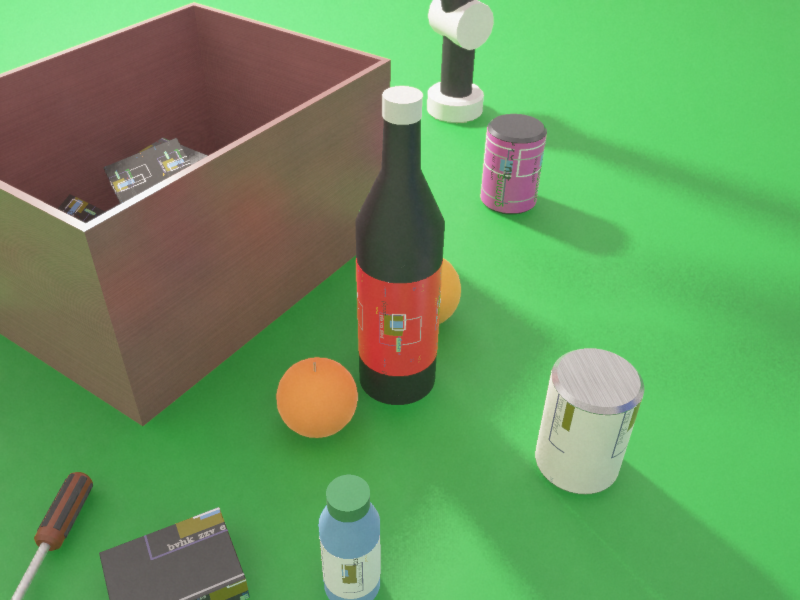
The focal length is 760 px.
Quick one: the spot at pixel column 777, row 9 nearer the lens than the box at column 177, row 563?
a: Yes b: No
=> b: No
Tell me the distance from the viewpoint to the can at column 588, row 420.
a: 355 mm b: 598 mm
=> b: 598 mm
Find the real distance, not the image one, between the box at column 177, row 563 and the spot at pixel column 777, row 9.
a: 3549 mm b: 1632 mm
=> b: 1632 mm
If you measured straight from the spot at pixel column 4, row 306 to the can at column 588, row 420 with a ruler, what would you get?
a: 567 mm b: 400 mm
=> a: 567 mm
What distance separates the bottle at column 350, row 541 from the camera?
a: 773 mm b: 525 mm
=> b: 525 mm
Check whether the distance from the camera to the spot at pixel column 428, row 126 is below 550 mm.
a: No b: Yes
=> a: No
